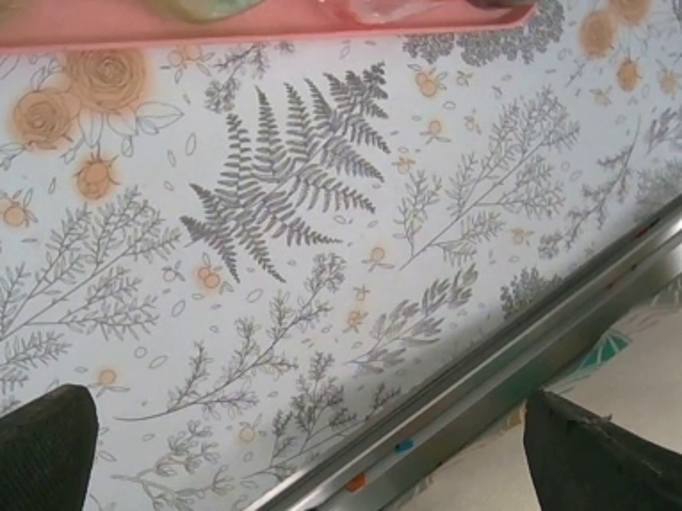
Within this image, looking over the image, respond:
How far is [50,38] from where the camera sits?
354 millimetres

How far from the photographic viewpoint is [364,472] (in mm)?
443

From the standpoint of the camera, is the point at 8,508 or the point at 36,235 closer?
the point at 8,508

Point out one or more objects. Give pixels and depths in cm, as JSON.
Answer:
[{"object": "tray", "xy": [97, 25], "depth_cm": 36.4}, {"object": "metal table rail", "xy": [576, 303], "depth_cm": 50.5}]

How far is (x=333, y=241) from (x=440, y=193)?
0.080 metres

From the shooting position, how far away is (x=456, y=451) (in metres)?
0.471

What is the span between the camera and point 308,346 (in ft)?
1.382

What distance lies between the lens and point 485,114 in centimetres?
46.8

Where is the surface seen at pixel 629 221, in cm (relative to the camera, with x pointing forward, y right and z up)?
(52.3, 21.0, 2.4)

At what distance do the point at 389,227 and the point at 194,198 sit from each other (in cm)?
12.4

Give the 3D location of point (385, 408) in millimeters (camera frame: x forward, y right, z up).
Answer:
(445, 28, -99)

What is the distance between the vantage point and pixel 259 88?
0.404 metres

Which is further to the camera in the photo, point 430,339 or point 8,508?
point 430,339

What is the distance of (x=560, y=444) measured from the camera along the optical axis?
12.7 cm

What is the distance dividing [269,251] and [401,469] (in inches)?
6.69

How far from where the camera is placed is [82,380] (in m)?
0.367

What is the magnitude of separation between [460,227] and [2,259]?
0.907 feet

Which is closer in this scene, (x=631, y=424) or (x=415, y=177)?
(x=631, y=424)
